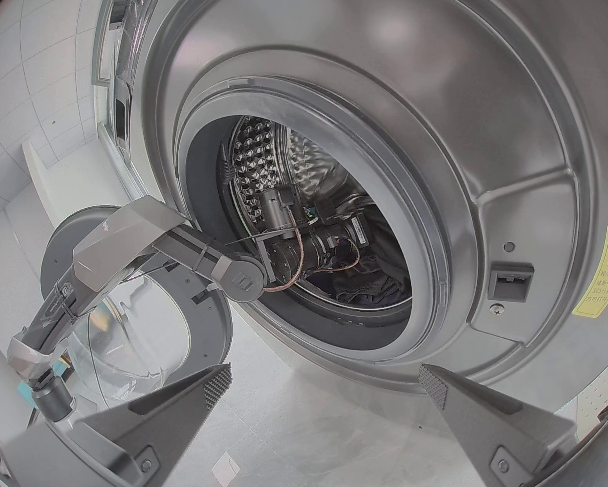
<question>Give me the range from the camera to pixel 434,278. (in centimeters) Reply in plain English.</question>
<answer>Pixel 434,278 is at a depth of 9.8 centimeters.</answer>
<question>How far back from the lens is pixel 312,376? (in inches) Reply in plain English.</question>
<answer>The estimated depth of pixel 312,376 from the camera is 19.5 inches.</answer>
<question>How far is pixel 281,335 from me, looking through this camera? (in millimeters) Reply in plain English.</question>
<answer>Pixel 281,335 is at a depth of 359 millimeters.</answer>
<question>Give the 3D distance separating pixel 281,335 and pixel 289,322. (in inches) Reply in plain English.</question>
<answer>The distance separating pixel 281,335 and pixel 289,322 is roughly 2.8 inches.</answer>
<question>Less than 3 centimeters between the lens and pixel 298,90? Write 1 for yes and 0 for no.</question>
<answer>0</answer>
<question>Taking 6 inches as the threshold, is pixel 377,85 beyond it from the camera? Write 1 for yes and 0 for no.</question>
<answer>0</answer>
